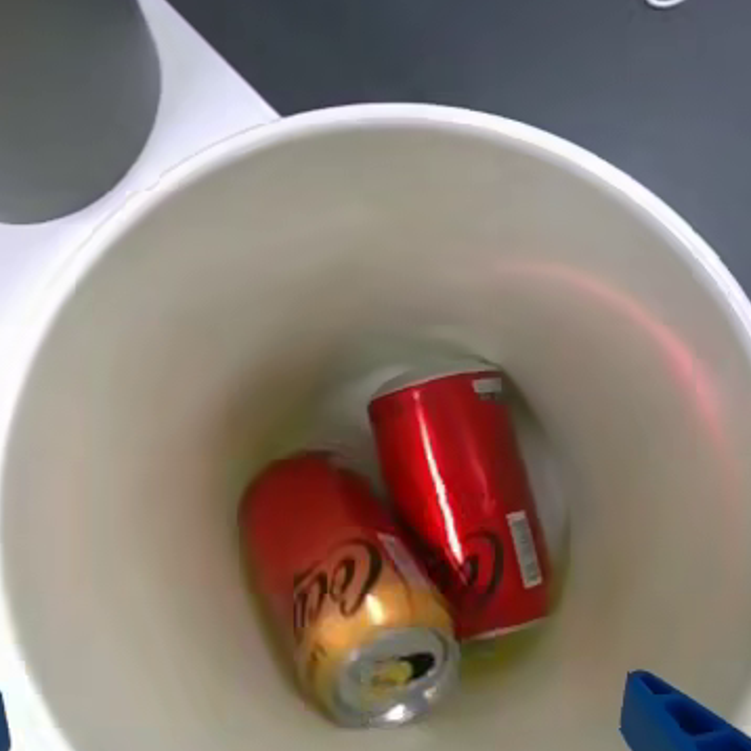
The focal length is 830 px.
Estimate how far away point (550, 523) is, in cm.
37.8
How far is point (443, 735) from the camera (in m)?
0.308
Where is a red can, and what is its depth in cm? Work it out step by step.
Pixel: (452, 456)
Edge pixels: (431, 375), (495, 633)
Size in the image = sqrt((495 - 431)**2 + (633 - 375)**2) = 266 px
Physical size ~ 11.5 cm
Depth = focal length * physical size / size in the image = 830 * 11.5 / 266 = 35.9 cm
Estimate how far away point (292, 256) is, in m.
0.278
